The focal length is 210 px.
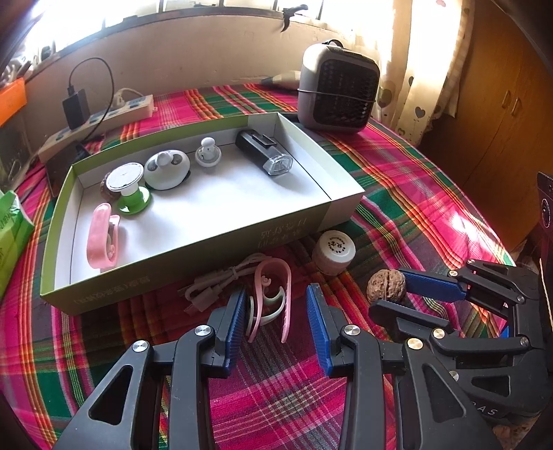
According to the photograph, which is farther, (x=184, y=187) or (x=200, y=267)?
(x=184, y=187)

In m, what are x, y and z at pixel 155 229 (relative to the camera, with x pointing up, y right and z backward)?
(0.005, -0.093, -0.145)

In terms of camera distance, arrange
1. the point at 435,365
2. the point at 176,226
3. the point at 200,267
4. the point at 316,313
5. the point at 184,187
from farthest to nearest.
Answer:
1. the point at 184,187
2. the point at 176,226
3. the point at 200,267
4. the point at 316,313
5. the point at 435,365

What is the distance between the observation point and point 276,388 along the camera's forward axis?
0.096 metres

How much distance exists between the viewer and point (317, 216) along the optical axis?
0.144m

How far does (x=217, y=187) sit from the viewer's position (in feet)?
0.588

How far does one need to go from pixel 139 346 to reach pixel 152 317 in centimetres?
5.1

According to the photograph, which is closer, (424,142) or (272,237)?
(272,237)

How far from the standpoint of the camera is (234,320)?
87mm

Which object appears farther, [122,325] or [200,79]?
[200,79]

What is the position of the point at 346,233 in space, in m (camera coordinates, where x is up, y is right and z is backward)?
(0.002, 0.058, -0.169)

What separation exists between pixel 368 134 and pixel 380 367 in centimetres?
36.6

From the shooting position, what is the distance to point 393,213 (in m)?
0.196

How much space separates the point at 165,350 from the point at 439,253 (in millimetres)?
239

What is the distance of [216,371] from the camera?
65mm

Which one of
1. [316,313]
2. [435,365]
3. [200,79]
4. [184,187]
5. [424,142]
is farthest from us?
[424,142]

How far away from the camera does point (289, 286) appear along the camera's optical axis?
4.75 inches

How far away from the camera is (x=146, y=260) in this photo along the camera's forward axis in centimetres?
9.4

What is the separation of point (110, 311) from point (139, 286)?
0.034 meters

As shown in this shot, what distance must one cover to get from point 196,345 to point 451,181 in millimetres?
439

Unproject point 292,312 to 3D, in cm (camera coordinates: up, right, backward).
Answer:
(-4.7, 1.0, -12.6)

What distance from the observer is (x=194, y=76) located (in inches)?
14.80

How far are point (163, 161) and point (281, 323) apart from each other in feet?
0.529
